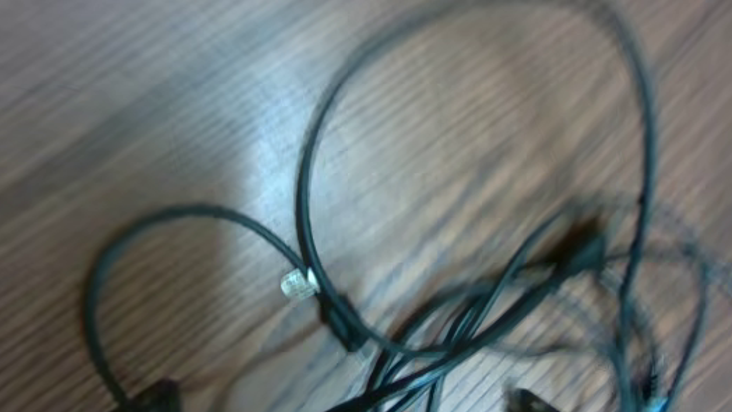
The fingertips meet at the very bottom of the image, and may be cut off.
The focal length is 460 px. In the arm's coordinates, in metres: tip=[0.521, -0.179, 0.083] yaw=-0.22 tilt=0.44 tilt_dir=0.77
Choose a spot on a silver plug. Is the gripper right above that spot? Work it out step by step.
Silver plug: pixel (296, 285)
Where the gripper would land: (290, 313)
Gap right in the image: about 0.002 m
Gap up in the image: about 0.011 m
Image right, in the arm's axes = (cos(yaw), sin(yaw)) = (cos(-0.22), sin(-0.22)) = (0.976, -0.218)
Image up, in the arm's axes = (-sin(yaw), cos(yaw)) = (0.218, 0.976)
Move = gap right * image right + gap up * image up = 0.002 * (0.976, -0.218) + 0.011 * (0.218, 0.976) = (0.004, 0.010) m
Goal = tip + move = (0.521, -0.179) + (0.004, 0.010) = (0.525, -0.169) m
Length of the move = sqrt(0.004^2 + 0.010^2) = 0.011 m
Lined up (within 0.02 m)? 0.011 < 0.02, so yes
